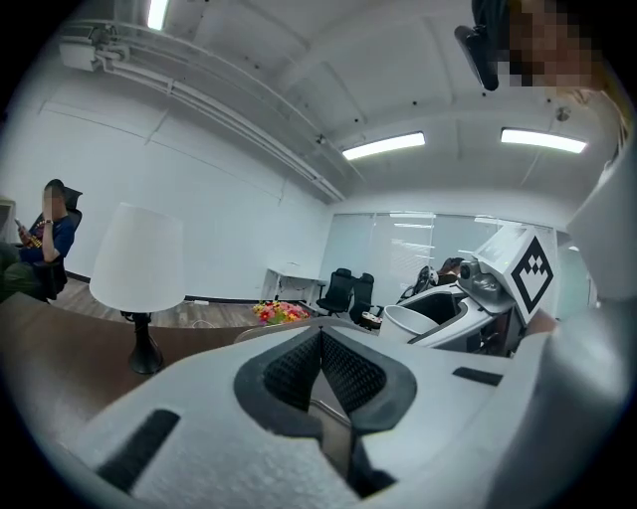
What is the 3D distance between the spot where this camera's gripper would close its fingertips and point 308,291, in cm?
324.6

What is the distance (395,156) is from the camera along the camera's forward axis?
268.8 cm

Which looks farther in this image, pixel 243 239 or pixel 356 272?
pixel 356 272

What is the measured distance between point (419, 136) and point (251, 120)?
2.559 metres

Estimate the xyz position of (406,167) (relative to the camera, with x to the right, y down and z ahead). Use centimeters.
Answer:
(181.6, -176.3, 255.2)

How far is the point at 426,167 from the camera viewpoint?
7.477 ft

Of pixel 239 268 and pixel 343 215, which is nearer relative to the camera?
pixel 239 268

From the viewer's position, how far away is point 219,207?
80.34 inches

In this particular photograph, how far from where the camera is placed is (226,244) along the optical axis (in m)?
2.196

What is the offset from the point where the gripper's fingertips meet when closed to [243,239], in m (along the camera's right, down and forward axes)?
(-1.269, -0.298, 2.273)

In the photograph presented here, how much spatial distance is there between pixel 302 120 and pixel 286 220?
1963mm

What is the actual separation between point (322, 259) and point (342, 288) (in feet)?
3.325

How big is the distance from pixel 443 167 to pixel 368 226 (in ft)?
6.142

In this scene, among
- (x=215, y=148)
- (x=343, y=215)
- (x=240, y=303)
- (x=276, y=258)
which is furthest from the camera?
(x=343, y=215)

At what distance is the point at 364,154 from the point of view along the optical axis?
193.6 cm

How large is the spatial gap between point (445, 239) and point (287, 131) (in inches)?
134.51

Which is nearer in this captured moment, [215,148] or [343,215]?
[215,148]

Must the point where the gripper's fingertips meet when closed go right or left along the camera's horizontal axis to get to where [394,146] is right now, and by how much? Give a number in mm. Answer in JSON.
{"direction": "right", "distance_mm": 1007}

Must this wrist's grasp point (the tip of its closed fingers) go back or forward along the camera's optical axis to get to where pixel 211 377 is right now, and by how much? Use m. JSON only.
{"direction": "back", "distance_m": 0.064}

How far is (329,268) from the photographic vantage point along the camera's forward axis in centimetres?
332.5

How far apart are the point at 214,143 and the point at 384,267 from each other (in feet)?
11.673

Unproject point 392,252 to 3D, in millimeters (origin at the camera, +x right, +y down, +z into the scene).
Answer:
(1331, -26, 2498)

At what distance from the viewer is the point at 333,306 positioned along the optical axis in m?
2.467

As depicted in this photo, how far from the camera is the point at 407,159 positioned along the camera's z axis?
8.360 ft

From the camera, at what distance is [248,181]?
2306 mm

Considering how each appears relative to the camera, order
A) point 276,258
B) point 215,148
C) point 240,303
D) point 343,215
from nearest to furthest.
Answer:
point 215,148 → point 240,303 → point 276,258 → point 343,215

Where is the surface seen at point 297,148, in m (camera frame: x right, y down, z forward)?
(-0.418, -2.139, 2.667)
